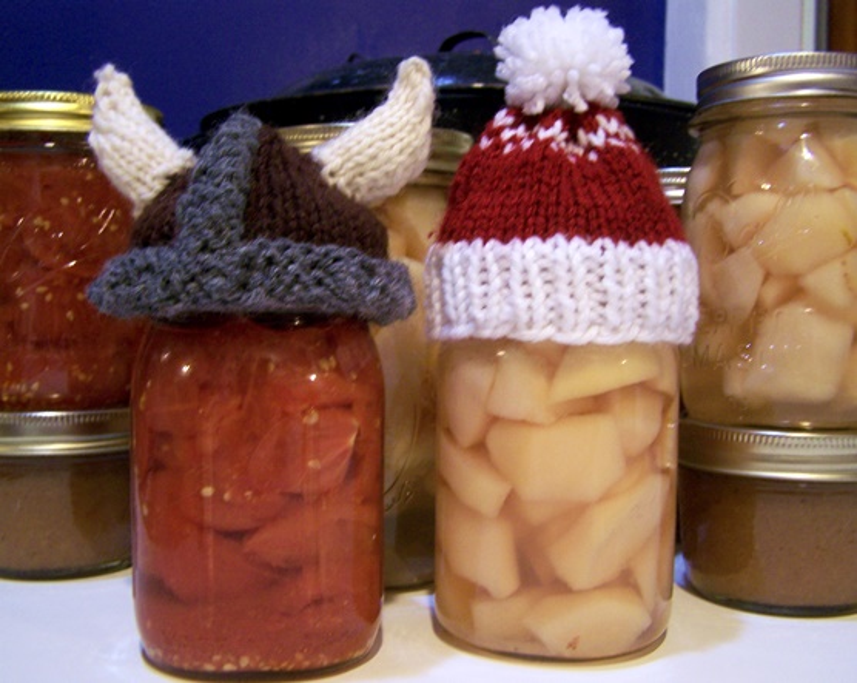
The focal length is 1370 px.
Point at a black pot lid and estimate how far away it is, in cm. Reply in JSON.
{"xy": [455, 102], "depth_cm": 68.8}
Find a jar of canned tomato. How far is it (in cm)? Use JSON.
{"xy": [256, 492], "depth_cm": 51.8}
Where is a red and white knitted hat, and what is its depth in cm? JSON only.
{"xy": [561, 207], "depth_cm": 52.9}
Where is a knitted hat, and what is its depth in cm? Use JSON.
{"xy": [261, 213], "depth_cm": 50.8}
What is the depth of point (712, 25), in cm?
85.5
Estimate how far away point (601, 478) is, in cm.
54.0
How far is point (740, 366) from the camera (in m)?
0.62
